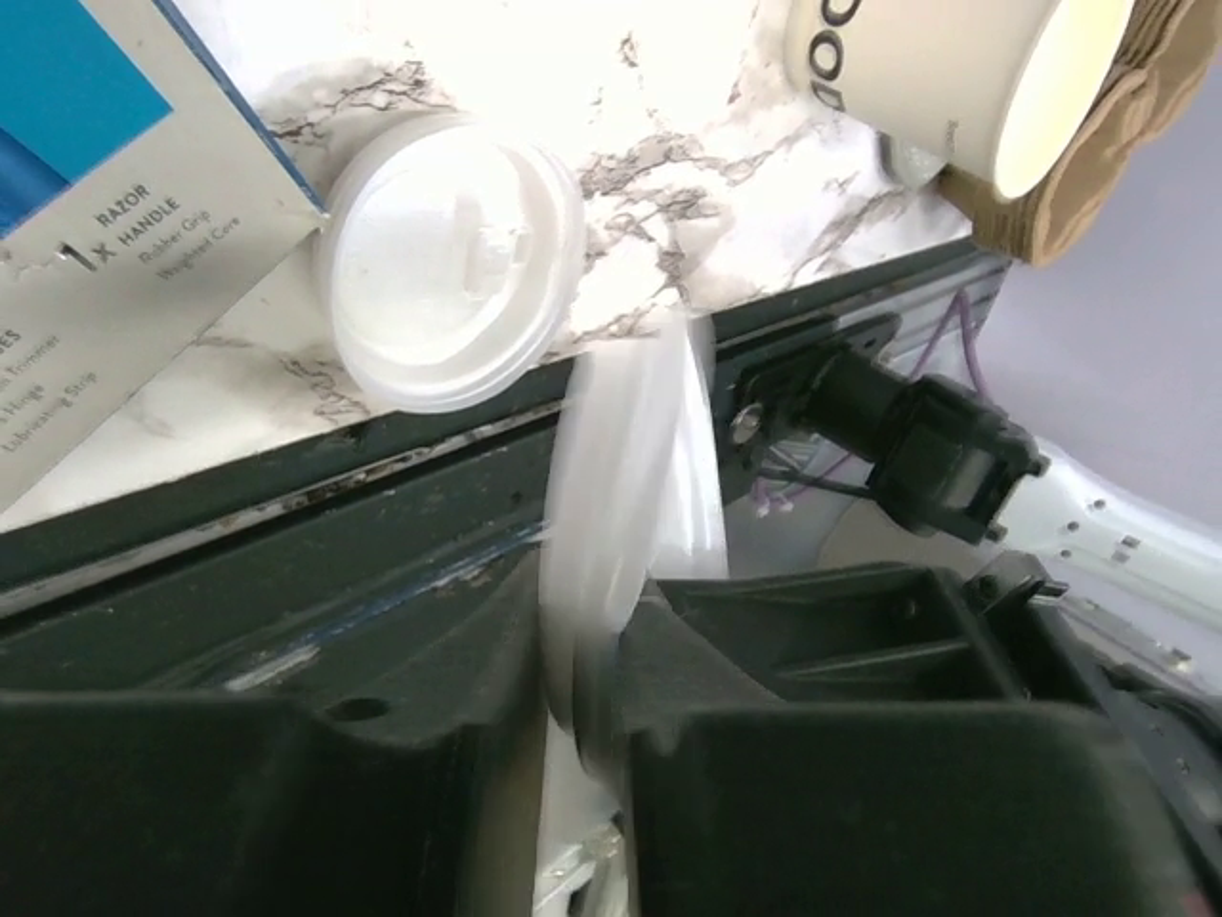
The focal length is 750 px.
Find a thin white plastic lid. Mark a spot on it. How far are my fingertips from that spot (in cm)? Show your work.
Where the fingertips would meet: at (584, 562), depth ≈ 14.9 cm
Thin white plastic lid: at (451, 247), depth ≈ 24.0 cm
Ahead = object depth - fingertip depth = 24.0 - 14.9 = 9.1 cm
Right of the fingertips ≈ -4.7 cm
Down from the fingertips ≈ -8.9 cm
Distance = √(ahead² + right² + down²) = √(9.1² + (-4.7)² + (-8.9)²) = 13.6 cm
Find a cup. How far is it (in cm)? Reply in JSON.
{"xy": [986, 85], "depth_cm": 26.4}
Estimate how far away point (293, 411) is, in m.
0.249
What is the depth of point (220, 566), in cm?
26.1
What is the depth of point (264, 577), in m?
0.277
